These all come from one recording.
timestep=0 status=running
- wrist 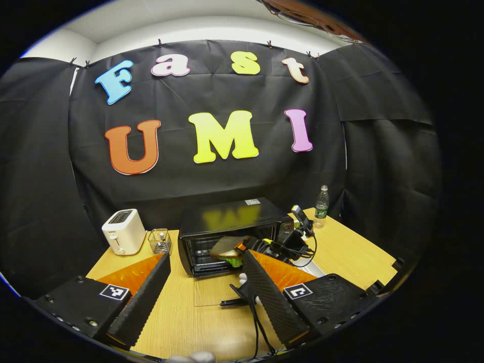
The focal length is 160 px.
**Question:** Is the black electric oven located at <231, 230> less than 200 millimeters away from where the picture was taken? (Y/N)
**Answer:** N

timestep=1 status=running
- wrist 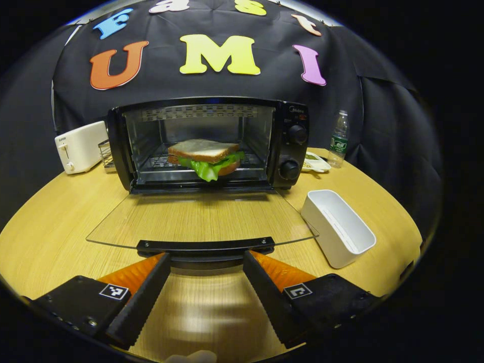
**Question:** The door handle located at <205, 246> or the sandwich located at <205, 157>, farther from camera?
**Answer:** sandwich

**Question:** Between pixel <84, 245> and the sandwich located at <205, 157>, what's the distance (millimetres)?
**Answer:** 263

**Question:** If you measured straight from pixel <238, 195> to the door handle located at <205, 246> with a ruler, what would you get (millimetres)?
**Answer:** 172

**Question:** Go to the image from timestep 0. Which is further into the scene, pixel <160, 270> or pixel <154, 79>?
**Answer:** pixel <154, 79>

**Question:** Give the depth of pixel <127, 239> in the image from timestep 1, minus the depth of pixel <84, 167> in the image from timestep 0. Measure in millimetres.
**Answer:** -363

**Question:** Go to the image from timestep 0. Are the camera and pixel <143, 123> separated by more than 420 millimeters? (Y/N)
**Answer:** Y

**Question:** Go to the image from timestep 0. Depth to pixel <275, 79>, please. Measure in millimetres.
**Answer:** 798

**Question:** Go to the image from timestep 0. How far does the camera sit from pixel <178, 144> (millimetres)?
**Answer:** 718

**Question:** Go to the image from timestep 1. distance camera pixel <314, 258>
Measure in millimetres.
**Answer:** 189

